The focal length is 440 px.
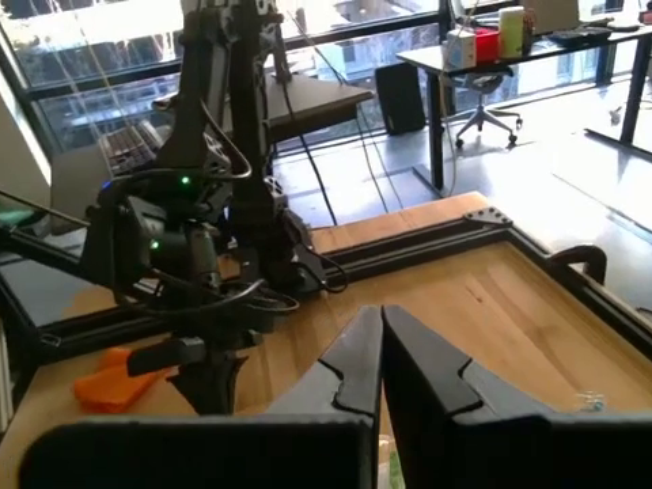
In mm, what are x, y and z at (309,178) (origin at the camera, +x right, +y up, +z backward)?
(-120, 483, -3248)

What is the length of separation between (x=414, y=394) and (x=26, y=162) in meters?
3.771

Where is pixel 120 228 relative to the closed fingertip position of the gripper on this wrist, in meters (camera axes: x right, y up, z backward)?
(-0.182, 0.031, -0.255)

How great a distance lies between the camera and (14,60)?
305.0 centimetres

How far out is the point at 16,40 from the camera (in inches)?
118.36

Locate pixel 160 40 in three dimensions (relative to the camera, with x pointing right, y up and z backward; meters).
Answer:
(-1.155, 1.434, -3.118)

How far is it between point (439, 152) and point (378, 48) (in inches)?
51.76

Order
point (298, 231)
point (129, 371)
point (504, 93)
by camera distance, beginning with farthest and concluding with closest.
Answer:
point (504, 93) > point (298, 231) > point (129, 371)

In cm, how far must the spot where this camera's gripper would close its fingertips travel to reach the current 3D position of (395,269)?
58.8

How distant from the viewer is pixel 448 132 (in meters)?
3.462

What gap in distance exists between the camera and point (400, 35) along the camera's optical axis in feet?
11.494

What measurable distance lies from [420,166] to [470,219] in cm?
245.9

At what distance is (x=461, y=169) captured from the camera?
9.872 ft

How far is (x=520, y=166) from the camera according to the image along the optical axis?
2.906 m

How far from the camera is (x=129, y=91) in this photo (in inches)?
127.75

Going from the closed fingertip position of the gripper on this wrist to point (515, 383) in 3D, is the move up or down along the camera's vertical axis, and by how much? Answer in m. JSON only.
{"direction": "down", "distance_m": 0.133}

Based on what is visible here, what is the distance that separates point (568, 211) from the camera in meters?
2.328

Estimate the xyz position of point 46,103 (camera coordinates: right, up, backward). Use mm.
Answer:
(-1997, 1007, -3212)

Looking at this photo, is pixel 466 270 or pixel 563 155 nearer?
pixel 466 270

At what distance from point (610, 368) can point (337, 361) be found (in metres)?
0.508

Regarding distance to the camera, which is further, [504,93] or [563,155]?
[504,93]

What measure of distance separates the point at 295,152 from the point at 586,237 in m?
2.299

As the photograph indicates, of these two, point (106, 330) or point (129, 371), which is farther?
point (106, 330)

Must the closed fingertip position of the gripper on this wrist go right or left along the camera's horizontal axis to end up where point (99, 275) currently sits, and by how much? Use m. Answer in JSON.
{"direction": "left", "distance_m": 0.200}

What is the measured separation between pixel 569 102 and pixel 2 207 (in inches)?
180.61

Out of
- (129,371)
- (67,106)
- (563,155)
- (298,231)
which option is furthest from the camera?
(67,106)

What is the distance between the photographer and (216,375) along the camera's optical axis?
1.352 ft
